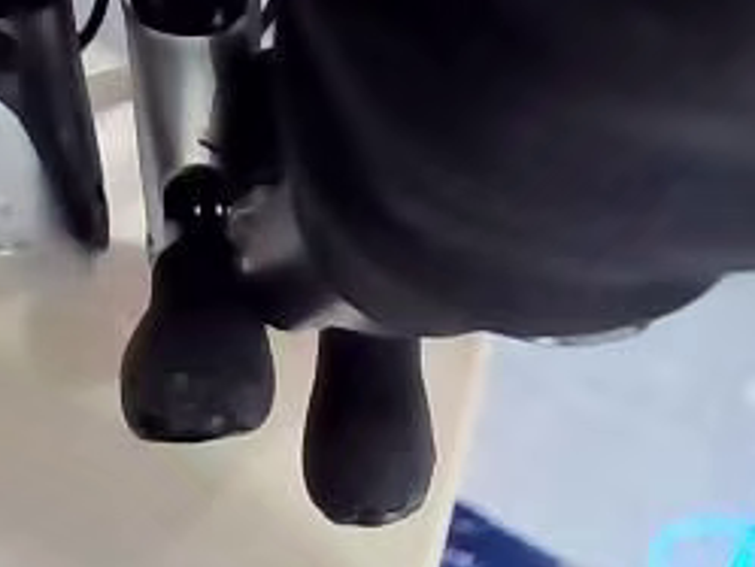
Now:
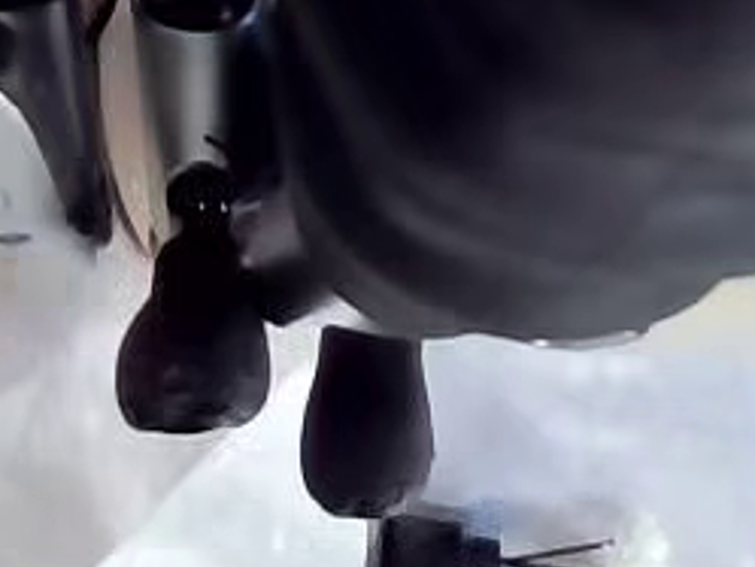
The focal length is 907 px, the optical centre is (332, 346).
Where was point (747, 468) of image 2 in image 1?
out of view
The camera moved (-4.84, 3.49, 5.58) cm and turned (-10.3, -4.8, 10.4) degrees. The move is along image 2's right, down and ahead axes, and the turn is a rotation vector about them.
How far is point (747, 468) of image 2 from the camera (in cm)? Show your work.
In image 1: out of view, so can't triangulate
Depth ≈ 44.9 cm
